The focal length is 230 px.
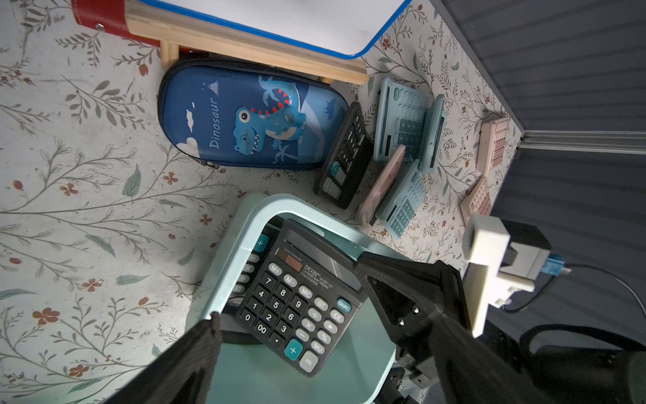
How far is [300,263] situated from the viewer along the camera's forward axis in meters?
0.251

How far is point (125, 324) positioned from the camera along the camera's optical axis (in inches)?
11.08

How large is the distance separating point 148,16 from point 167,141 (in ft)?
0.402

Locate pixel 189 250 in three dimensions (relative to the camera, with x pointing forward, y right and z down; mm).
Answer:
(298, -175, 61)

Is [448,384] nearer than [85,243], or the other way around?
[448,384]

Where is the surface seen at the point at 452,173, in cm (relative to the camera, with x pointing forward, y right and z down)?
(54.6, 31.4, -6.4)

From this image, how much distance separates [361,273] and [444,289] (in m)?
0.072

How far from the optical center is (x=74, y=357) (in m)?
0.264

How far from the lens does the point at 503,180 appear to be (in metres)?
0.685

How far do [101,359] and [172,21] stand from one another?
36.3 cm

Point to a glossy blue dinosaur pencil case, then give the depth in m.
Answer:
(252, 119), 0.261 m

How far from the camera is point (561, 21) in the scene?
38.0 centimetres

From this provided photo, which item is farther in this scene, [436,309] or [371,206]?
[371,206]

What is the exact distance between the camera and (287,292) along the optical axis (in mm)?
258

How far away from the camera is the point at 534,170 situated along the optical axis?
69.6 centimetres

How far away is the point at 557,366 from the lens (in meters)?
0.169

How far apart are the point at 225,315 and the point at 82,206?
19.0cm

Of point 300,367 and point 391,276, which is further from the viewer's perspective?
point 300,367
